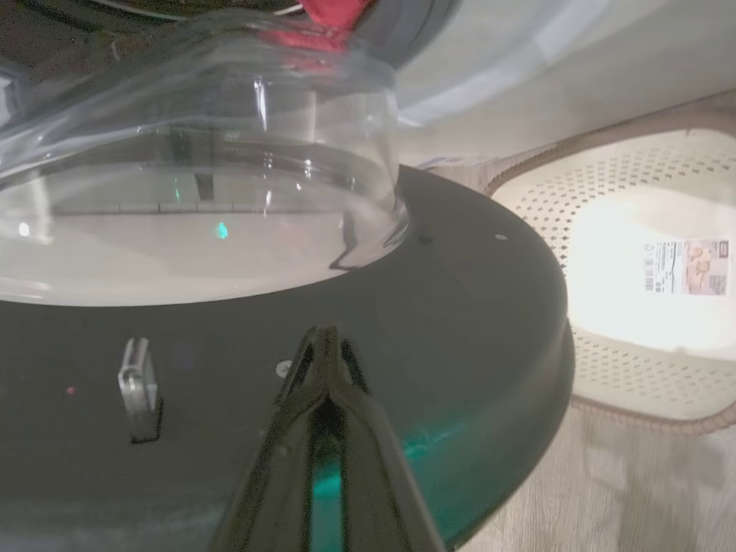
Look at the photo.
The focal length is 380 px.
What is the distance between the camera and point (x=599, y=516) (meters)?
Roughly 0.501 meters.
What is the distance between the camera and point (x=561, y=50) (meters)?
Roughly 0.292 meters.
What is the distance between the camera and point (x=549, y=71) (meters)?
Roughly 0.322 meters.
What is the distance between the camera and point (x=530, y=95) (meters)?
Roughly 0.367 meters.
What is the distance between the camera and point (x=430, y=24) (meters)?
Roughly 0.284 meters.
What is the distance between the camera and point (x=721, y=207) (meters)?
Roughly 0.395 meters.
